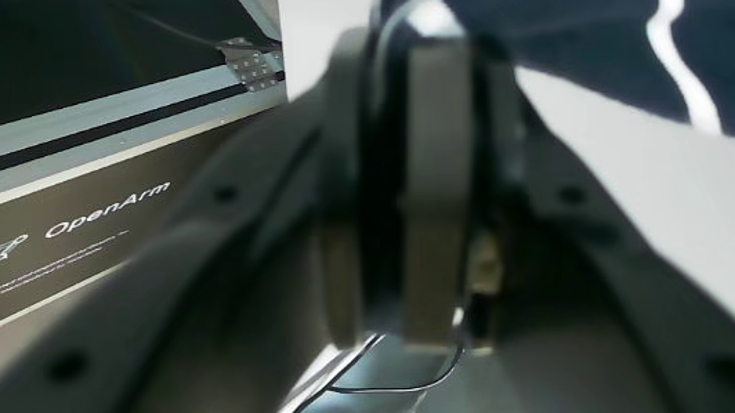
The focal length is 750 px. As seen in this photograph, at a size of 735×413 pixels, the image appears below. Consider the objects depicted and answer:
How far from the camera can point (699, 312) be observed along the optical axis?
2.74 inches

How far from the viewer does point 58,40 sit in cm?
109.4

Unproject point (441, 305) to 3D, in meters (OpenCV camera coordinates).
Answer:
(0.010, 0.013, 0.101)

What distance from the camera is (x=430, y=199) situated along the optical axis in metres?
0.092

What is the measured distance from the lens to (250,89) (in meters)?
1.202

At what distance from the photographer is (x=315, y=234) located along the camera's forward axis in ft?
0.298

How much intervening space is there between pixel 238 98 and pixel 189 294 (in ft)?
3.717

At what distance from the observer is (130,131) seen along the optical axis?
3.454 ft

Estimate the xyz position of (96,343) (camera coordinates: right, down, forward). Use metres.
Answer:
(-0.023, 0.012, 0.068)

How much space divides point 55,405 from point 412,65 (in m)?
0.059

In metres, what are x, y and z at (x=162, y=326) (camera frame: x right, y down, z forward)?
(-0.018, 0.010, 0.070)

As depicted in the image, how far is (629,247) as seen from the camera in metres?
0.078

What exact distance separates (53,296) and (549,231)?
1.245m

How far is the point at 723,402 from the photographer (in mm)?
61

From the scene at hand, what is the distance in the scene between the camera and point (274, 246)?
0.083m

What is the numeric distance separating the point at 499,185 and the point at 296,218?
0.025m
